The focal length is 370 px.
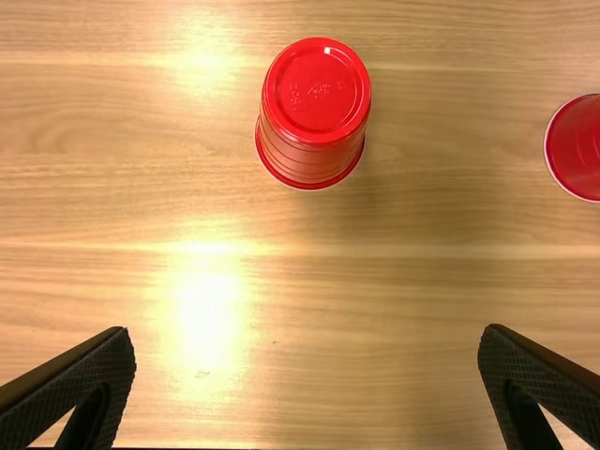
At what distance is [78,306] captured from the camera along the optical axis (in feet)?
1.04

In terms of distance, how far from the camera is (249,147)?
1.051 ft

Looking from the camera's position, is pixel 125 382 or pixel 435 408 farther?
pixel 435 408

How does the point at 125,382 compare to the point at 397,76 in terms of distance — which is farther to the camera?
the point at 397,76

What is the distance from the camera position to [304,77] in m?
0.21

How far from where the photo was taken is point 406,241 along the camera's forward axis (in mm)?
326

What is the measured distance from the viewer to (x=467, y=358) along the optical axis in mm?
329

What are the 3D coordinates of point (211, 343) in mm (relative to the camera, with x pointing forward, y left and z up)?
(321, 81, -106)

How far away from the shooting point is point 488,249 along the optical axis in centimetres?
32.8

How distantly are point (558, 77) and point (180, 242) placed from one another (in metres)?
0.37

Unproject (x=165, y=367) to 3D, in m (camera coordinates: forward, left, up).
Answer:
(0.320, 0.121, -0.127)

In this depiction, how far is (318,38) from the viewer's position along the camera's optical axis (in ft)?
0.69

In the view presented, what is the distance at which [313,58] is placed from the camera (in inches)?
8.24

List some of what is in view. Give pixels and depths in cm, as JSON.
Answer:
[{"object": "mid cup", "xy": [577, 146], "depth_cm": 29.7}]

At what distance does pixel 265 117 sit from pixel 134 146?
0.510 ft

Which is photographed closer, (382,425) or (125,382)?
(125,382)

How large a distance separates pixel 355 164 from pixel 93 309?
26.2cm

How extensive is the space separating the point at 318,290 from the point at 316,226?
0.06 meters
